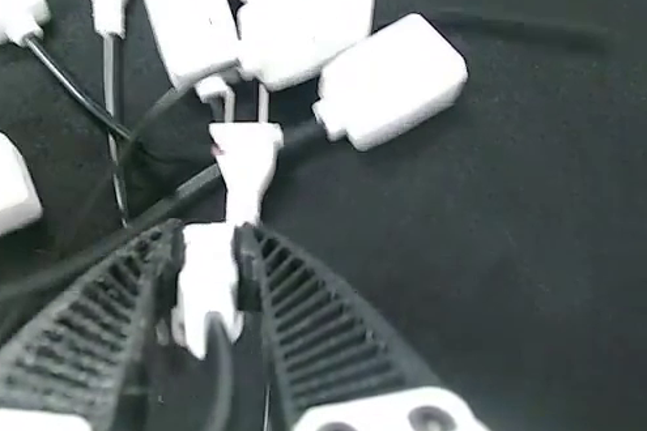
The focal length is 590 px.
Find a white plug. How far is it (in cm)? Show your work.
Position in the image: (404, 73)
Endpoints: (319, 122), (451, 47)
Apparent size = sqrt((451 - 319)**2 + (122 - 47)**2) = 152 px
Real size ~ 5.6 cm
Depth = focal length * real size / apparent size = 590 * 5.6 / 152 = 21.7 cm
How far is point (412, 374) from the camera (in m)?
0.084
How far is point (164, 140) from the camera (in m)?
0.226
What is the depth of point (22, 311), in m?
0.200
